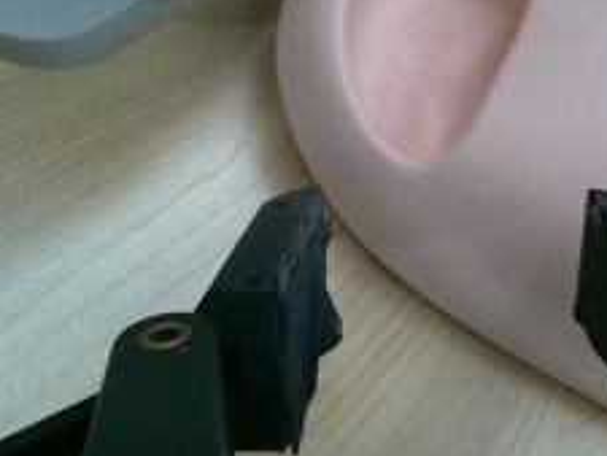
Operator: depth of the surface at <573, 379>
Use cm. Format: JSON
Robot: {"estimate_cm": 16.1}
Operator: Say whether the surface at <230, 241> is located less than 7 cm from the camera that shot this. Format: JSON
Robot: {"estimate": false}
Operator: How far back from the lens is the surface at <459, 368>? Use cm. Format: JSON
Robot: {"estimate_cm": 16.7}
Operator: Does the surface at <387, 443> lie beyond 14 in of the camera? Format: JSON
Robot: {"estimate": false}
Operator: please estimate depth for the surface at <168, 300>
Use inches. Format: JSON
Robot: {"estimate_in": 6.1}
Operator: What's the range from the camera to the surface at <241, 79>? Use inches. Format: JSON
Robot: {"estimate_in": 7.2}
